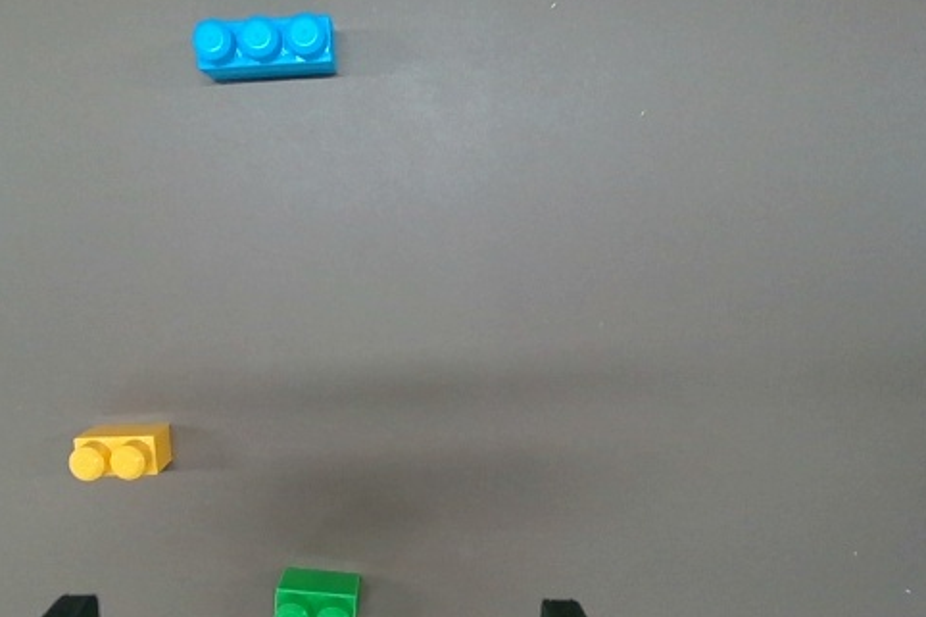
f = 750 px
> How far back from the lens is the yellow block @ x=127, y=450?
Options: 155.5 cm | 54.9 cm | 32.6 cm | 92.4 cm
54.9 cm
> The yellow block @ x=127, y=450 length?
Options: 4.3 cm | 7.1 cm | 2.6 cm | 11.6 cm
7.1 cm
